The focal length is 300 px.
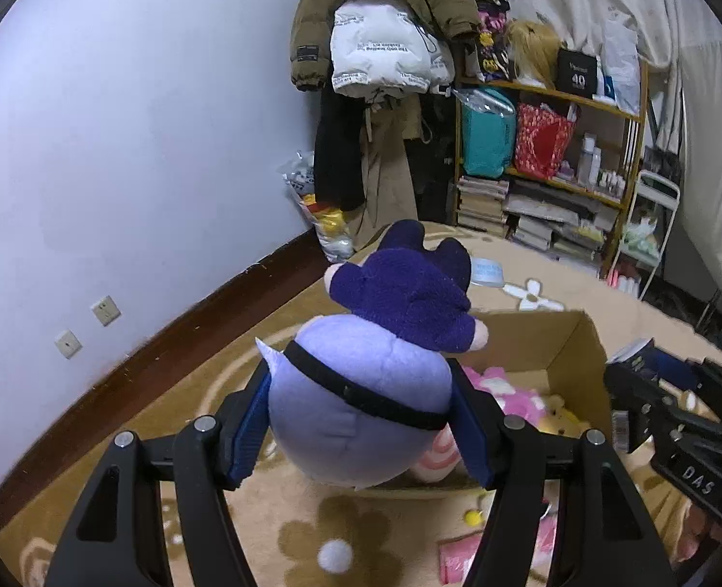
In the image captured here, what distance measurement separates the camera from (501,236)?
3.564ft

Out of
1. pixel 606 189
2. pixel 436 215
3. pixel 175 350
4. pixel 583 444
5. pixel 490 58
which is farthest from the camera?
pixel 436 215

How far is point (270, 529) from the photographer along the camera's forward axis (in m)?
0.206

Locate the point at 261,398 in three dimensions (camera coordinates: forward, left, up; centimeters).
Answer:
(9.0, 3.3, -3.5)

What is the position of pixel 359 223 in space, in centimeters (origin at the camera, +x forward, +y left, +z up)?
(120.3, 0.8, 28.7)

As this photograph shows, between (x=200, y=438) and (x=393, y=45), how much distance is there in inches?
35.26

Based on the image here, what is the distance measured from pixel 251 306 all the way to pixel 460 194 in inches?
37.87

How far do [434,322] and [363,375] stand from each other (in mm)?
30

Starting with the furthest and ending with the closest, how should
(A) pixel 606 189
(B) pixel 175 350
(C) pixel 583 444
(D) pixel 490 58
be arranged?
(B) pixel 175 350, (A) pixel 606 189, (D) pixel 490 58, (C) pixel 583 444

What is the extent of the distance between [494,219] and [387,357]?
3.722ft

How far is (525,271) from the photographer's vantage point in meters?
0.464

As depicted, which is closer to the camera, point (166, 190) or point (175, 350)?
point (166, 190)

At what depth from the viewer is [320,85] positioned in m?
0.751

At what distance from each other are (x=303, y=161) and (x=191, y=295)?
692mm

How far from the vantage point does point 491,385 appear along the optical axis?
0.847 feet

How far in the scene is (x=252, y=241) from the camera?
1.167m

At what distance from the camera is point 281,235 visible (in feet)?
4.173

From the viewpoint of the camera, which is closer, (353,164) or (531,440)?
(531,440)

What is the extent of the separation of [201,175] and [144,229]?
0.275m

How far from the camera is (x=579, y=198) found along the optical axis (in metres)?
0.850

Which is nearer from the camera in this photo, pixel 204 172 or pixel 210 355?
pixel 204 172

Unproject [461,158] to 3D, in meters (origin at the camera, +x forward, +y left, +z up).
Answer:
(0.985, -0.375, 0.502)

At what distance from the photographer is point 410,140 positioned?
1.031 m
